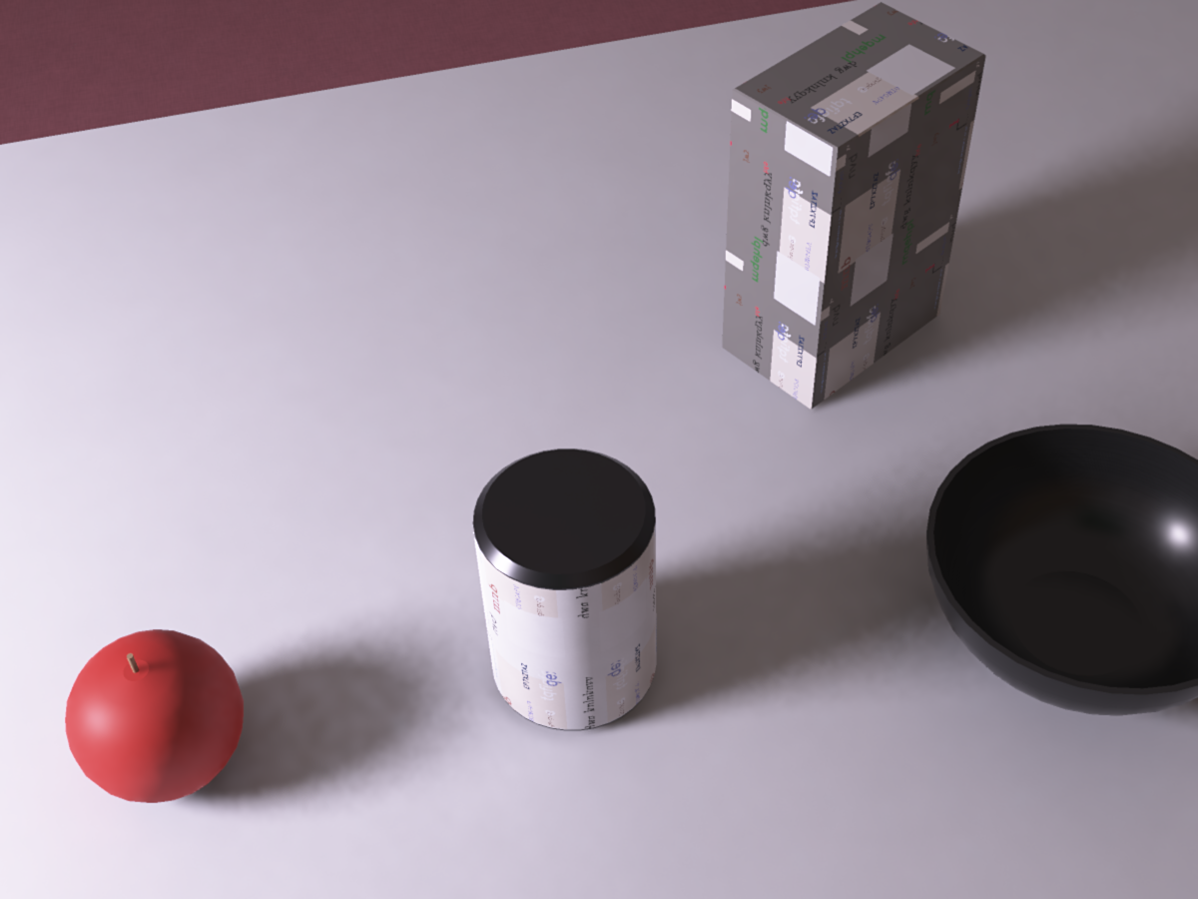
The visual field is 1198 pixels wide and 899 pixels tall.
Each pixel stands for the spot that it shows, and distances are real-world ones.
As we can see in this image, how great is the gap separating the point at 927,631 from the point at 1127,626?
9.0 cm

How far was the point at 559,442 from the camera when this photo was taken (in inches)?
31.68

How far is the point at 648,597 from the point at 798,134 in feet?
0.731

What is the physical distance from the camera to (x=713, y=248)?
904 millimetres

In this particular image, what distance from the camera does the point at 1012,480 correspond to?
0.735m

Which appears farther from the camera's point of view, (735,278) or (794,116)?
(735,278)

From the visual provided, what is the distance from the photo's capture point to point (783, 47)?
103.9cm

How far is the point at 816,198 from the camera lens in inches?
28.36

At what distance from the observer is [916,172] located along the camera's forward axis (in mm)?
753

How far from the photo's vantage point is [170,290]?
0.893 metres

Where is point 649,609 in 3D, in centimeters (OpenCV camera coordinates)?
(2.1, 6.7, 65.5)

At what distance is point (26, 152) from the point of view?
3.233ft

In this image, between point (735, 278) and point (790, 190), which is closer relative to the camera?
point (790, 190)

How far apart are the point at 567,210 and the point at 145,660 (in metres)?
0.407

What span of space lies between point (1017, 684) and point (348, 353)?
400mm

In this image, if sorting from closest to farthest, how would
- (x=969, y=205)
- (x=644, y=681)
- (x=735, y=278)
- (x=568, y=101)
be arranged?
(x=644, y=681) → (x=735, y=278) → (x=969, y=205) → (x=568, y=101)

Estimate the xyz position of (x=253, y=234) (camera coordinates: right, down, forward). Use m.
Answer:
(-0.204, -0.127, 0.924)
